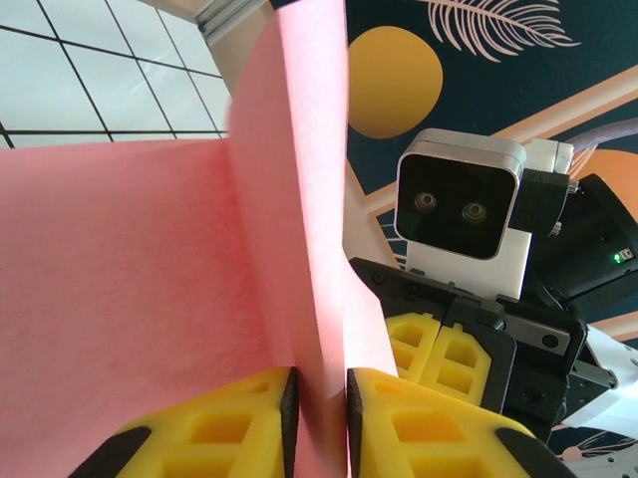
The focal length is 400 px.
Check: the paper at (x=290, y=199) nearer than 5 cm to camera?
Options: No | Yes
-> No
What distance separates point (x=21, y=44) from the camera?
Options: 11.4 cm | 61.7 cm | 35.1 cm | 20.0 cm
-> 35.1 cm
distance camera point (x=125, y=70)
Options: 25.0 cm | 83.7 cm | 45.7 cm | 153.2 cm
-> 45.7 cm
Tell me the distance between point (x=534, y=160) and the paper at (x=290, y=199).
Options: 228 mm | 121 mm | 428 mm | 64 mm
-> 121 mm
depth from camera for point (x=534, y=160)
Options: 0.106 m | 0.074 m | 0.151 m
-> 0.151 m
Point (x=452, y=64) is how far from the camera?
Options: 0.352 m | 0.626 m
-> 0.626 m
